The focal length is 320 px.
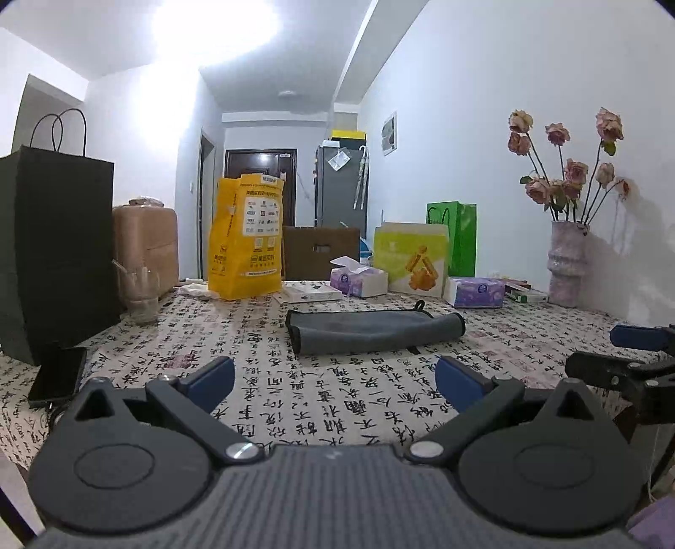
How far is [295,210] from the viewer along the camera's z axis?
5.110m

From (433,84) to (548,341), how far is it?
5.983ft

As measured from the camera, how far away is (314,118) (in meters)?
4.600

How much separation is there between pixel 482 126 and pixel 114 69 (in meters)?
3.690

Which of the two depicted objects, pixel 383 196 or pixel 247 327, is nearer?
pixel 247 327

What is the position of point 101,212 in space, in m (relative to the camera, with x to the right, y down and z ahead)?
(-0.441, -0.131, 0.463)

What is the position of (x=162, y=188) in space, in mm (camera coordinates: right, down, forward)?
(-1683, -906, 2647)

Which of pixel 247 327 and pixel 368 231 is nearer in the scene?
pixel 247 327

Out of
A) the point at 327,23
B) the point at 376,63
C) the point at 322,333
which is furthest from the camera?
the point at 376,63

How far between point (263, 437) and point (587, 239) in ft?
3.018

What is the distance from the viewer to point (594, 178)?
0.643 meters

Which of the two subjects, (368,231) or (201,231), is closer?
(368,231)

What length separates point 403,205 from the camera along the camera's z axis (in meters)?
2.406

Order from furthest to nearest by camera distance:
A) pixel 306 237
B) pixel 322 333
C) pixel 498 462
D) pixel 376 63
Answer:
pixel 376 63 > pixel 306 237 > pixel 322 333 > pixel 498 462

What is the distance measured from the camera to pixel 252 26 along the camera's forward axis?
2.081 m

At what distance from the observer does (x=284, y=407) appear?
1.042 ft

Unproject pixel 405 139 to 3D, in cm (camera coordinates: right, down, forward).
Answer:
(54.8, -111.3, 226.3)

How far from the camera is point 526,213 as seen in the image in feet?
3.375

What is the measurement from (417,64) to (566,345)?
2214 millimetres

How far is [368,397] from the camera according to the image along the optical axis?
34.2 centimetres

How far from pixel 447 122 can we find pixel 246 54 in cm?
241.6

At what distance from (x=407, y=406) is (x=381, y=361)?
12.2 centimetres

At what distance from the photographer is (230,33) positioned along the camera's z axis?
7.037 feet
